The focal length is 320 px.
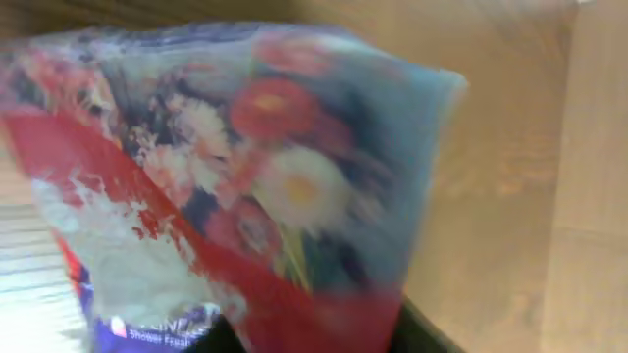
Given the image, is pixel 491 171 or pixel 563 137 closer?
pixel 491 171

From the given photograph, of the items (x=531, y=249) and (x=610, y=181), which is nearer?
(x=531, y=249)

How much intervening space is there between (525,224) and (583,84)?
0.915 feet

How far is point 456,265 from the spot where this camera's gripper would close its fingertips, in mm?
308

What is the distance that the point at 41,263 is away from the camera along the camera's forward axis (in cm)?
12.9

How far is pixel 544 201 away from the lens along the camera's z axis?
0.522m

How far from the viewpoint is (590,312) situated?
0.582 metres

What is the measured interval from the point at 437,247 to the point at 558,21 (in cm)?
45.5

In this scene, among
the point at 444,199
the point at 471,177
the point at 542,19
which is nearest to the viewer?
the point at 444,199

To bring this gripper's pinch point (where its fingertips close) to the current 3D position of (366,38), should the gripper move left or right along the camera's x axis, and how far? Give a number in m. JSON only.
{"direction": "right", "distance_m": 0.041}

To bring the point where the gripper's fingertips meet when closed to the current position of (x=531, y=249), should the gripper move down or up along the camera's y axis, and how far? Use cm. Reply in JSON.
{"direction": "down", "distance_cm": 8.3}

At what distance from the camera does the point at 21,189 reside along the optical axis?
122 mm

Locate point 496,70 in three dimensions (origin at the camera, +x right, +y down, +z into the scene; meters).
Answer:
(0.220, -0.125, 0.377)

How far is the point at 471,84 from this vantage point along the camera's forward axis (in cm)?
34.2

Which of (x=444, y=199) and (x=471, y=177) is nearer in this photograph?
(x=444, y=199)

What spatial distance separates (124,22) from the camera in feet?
0.464

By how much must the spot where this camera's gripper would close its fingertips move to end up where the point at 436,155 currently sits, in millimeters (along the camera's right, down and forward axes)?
(121, -54, 212)

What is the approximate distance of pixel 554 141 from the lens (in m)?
0.536

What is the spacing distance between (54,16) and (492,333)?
0.535 m

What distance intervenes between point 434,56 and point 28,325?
0.329 m

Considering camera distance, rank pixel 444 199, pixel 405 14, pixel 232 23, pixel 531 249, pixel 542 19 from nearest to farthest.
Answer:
pixel 232 23
pixel 405 14
pixel 444 199
pixel 542 19
pixel 531 249

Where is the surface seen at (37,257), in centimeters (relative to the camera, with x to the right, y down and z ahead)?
(-11.1, 3.3, 12.8)

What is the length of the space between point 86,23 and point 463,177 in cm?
34.3

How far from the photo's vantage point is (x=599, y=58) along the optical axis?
1.719 feet

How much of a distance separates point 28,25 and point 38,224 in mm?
78

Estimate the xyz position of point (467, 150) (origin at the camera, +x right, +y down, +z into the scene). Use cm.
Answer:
(17.1, -2.7, 34.6)

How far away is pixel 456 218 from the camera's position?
34.1 centimetres
